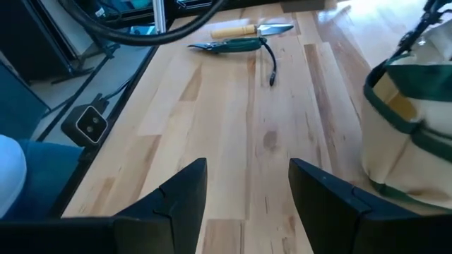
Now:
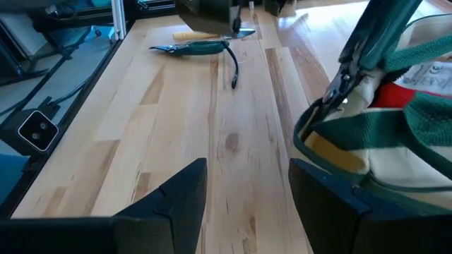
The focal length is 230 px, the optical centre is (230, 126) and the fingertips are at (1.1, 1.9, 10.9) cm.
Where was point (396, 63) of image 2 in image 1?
out of view
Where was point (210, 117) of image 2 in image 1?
[247, 114]
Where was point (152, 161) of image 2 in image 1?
[192, 156]
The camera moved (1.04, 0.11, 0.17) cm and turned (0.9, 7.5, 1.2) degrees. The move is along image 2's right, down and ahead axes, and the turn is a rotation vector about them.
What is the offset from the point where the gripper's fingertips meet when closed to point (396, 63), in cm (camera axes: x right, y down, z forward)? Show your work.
Match in image 1: out of view, so can't triangulate
Estimated depth ≈ 13.7 cm
Right of the camera = (x − centre x) × depth ÷ focal length = (396 − 230) × 13.7 ÷ 230 = 9.9 cm
Down from the camera = (y − centre y) × depth ÷ focal length = (63 − 126) × 13.7 ÷ 230 = -3.8 cm
Offset = (right, down, depth) − fingertips = (9.9, -3.8, 13.7) − (1.1, 1.9, 10.9) = (8.8, -5.7, 2.8) cm
Would the fingertips close on that exact spot? no
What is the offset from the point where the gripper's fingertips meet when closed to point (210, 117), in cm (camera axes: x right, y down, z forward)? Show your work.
Match in image 1: (247, 114)
Lens distortion: small
With the camera's turn undone = (247, 114) rotated by (-0.9, -7.5, -1.2) degrees = (217, 118)
Parallax in x = 217 − 210 = 7 px, too small to triangulate
Estimated depth ≈ 32.6 cm
Right of the camera = (x − centre x) × depth ÷ focal length = (210 − 230) × 32.6 ÷ 230 = -2.8 cm
Down from the camera = (y − centre y) × depth ÷ focal length = (117 − 126) × 32.6 ÷ 230 = -1.3 cm
Offset = (right, down, depth) − fingertips = (-2.8, -1.3, 32.6) − (1.1, 1.9, 10.9) = (-3.9, -3.2, 21.7) cm
Would the fingertips close on that exact spot? no
